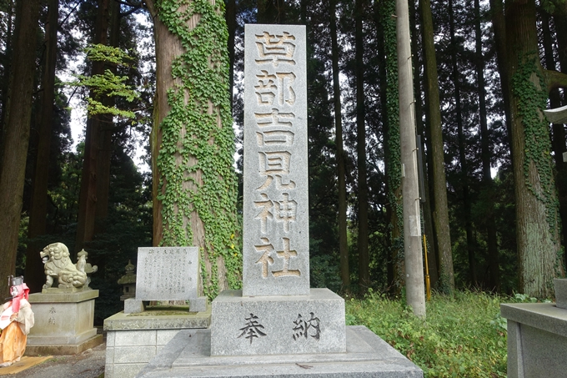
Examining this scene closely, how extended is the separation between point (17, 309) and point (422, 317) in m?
6.63

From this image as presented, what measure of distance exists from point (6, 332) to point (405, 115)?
7.53 metres

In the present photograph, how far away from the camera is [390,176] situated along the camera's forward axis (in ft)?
37.3

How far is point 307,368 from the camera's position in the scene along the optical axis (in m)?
2.76

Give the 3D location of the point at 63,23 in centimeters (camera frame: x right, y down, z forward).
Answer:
(-1010, -759, 1788)

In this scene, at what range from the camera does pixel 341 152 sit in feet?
50.1

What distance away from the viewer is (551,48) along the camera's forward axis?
15094 mm

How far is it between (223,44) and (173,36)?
930mm

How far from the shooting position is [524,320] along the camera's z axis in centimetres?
377

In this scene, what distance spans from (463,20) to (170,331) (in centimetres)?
1949

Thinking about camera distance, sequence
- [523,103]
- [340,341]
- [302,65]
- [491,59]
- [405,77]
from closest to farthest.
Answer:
1. [340,341]
2. [302,65]
3. [405,77]
4. [523,103]
5. [491,59]

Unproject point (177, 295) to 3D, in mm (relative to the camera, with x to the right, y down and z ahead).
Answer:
(-1516, 1521, 5543)

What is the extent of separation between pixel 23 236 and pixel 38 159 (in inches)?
307

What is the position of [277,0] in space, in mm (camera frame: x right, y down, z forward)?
(-196, -5914, 12203)

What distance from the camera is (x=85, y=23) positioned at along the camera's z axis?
1814 centimetres

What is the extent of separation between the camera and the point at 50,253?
7766mm

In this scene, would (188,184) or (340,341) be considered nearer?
(340,341)

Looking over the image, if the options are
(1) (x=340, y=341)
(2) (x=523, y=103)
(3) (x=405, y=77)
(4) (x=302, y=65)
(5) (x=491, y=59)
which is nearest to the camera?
(1) (x=340, y=341)

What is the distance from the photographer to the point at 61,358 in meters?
6.89

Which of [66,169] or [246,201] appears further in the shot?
[66,169]

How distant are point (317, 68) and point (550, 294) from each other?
1299cm

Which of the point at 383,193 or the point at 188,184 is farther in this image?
the point at 383,193

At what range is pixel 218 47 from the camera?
7383 mm
